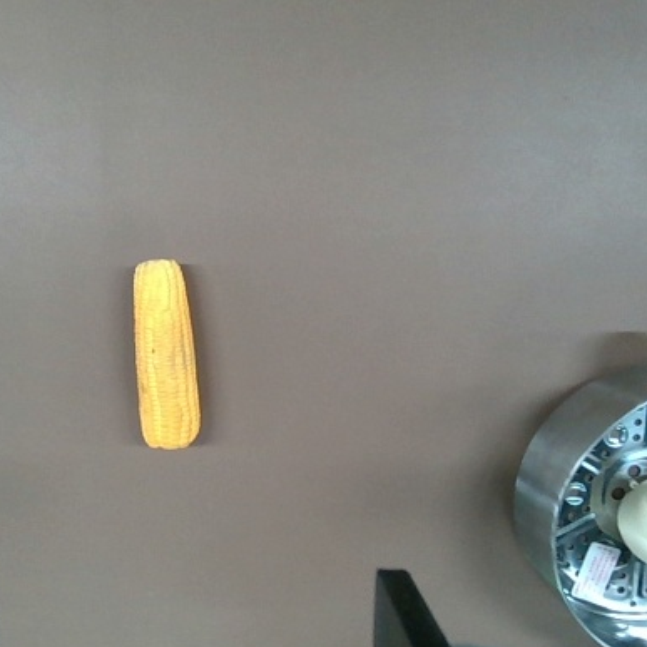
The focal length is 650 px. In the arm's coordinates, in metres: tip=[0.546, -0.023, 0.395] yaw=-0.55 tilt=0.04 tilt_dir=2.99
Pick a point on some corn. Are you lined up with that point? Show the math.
Corn: pixel (168, 383)
Going straight down, the gripper lands at: (233, 357)
Gap right in the picture ≈ -0.051 m
Gap up in the picture ≈ -0.015 m
Picture right, in the arm's axes = (cos(yaw), sin(yaw)) = (cos(-0.55), sin(-0.55)) = (0.853, -0.523)
Picture up, in the arm's axes = (-sin(yaw), cos(yaw)) = (0.523, 0.853)
Move = gap right × picture right + gap up × picture up = -0.051 × (0.853, -0.523) + (-0.015) × (0.523, 0.853) = (-0.051, 0.014) m
Goal = tip + move = (0.546, -0.023) + (-0.051, 0.014) = (0.495, -0.009) m
Distance to move = √((-0.051)² + 0.014²) = 0.053 m
Lined up (within 0.02 m)? 0.053 ≥ 0.02, so no
